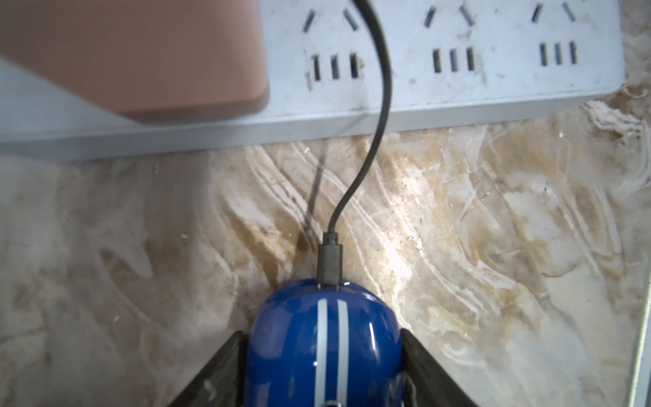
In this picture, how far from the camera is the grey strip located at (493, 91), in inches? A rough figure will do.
3 inches
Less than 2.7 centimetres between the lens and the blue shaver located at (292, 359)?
no
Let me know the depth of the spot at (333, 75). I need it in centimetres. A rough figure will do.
7 centimetres
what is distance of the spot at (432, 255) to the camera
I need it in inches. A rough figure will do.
4 inches
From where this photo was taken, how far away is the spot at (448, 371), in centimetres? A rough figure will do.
11 centimetres
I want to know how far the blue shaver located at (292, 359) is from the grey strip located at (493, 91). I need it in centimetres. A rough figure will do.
11 centimetres
